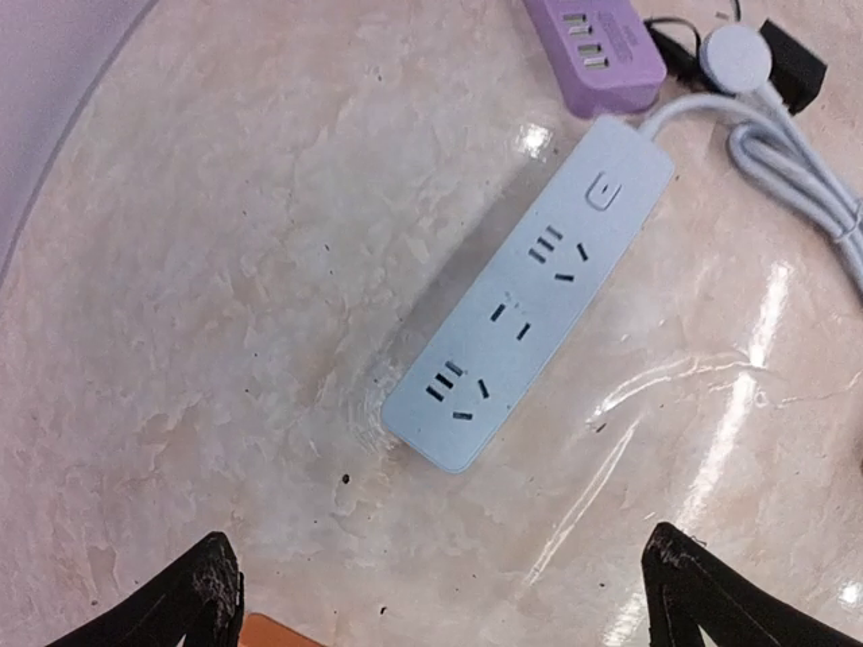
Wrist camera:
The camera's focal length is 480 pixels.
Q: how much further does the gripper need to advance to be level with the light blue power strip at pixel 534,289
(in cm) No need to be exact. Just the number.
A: 12
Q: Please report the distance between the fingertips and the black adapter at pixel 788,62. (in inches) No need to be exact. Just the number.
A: 12
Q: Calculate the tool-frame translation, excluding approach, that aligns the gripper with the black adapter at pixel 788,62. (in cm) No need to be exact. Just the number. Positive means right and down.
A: [21, -14]
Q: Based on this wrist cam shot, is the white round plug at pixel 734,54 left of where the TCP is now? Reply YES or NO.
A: NO
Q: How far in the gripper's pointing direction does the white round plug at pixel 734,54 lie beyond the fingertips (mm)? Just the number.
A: 161
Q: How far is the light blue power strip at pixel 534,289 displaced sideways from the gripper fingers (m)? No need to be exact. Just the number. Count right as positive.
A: 0.04
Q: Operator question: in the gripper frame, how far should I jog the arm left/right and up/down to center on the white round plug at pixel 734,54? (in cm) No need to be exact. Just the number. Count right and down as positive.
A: [15, -13]
